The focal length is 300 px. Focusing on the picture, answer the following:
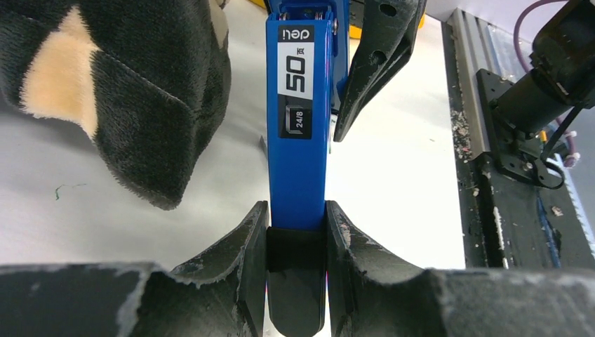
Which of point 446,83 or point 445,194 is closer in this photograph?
point 445,194

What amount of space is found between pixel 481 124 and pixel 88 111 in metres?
0.410

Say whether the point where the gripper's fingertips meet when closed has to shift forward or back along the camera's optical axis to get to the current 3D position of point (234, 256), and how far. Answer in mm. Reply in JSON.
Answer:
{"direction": "back", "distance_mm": 69}

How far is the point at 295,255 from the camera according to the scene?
0.133m

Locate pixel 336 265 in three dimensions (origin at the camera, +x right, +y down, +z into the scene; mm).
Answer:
(11, 30, 95)

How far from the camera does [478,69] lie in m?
0.471

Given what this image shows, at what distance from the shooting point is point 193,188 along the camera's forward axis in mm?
221

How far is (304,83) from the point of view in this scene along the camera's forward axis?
0.112 meters

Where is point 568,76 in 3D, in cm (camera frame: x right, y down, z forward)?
(26.9, -9.4, 30.4)

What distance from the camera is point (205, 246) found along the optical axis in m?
0.202

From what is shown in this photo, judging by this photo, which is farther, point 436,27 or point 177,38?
point 436,27

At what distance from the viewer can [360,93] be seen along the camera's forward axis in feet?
0.609

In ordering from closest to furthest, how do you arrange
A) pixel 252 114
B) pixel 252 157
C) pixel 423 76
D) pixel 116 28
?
pixel 116 28 → pixel 252 157 → pixel 252 114 → pixel 423 76

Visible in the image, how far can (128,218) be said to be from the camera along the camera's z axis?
7.71 inches

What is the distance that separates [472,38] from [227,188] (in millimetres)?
525

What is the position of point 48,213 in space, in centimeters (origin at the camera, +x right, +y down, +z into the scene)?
(-15.5, 2.7, 18.3)

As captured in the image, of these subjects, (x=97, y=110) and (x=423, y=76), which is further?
(x=423, y=76)

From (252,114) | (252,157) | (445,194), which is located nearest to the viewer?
(252,157)

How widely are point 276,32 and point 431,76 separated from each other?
0.368 meters

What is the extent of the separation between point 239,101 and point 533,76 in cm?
33.6

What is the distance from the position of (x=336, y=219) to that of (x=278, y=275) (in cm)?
4.4

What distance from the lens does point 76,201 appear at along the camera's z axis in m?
0.192

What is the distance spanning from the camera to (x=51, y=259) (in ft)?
0.562

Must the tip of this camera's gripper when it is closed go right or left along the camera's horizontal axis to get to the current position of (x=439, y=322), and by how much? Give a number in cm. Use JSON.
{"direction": "right", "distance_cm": 1.7}

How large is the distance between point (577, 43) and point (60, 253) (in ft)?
1.522

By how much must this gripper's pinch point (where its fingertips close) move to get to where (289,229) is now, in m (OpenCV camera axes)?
(-0.004, 0.007, -0.017)

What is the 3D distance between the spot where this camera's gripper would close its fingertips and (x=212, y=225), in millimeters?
88
